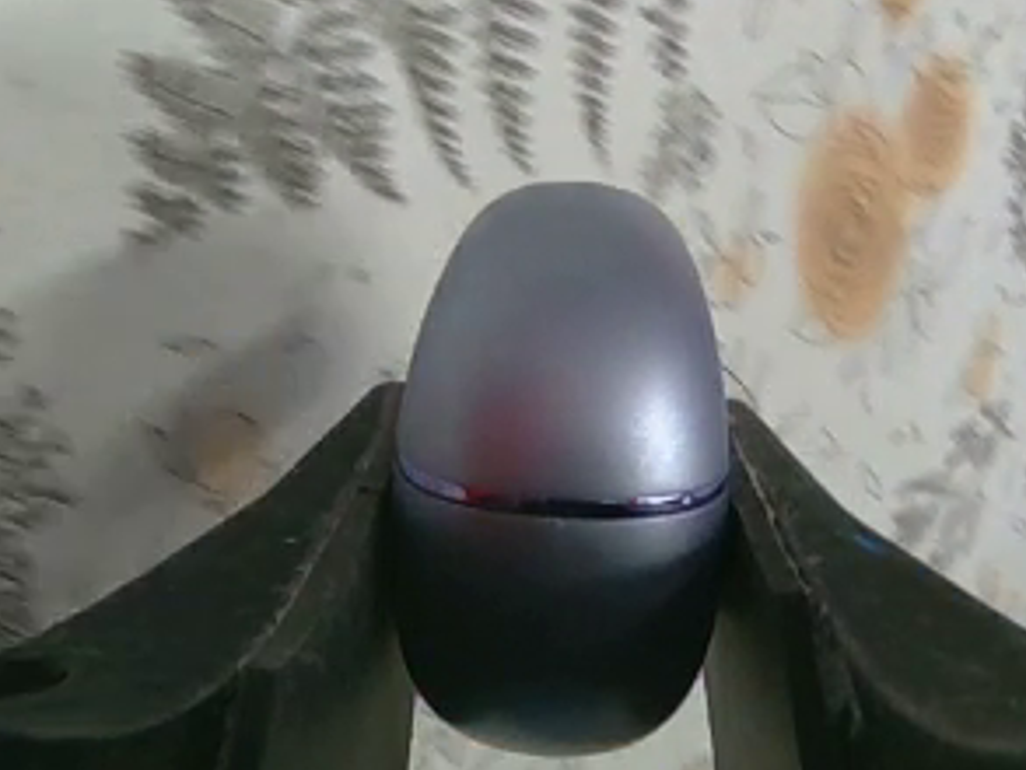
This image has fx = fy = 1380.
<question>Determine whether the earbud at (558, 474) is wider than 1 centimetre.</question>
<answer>yes</answer>
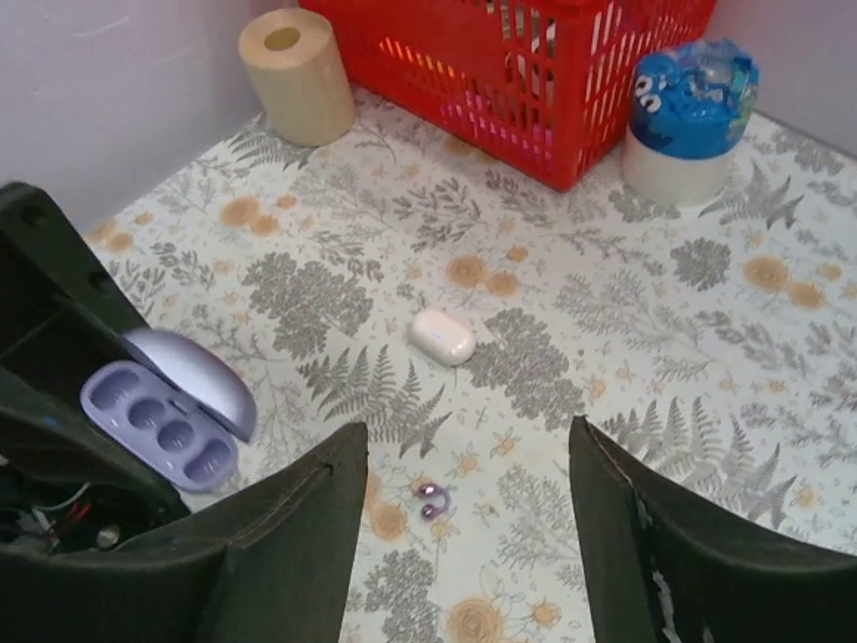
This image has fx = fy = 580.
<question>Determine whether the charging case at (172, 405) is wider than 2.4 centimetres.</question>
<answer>yes</answer>
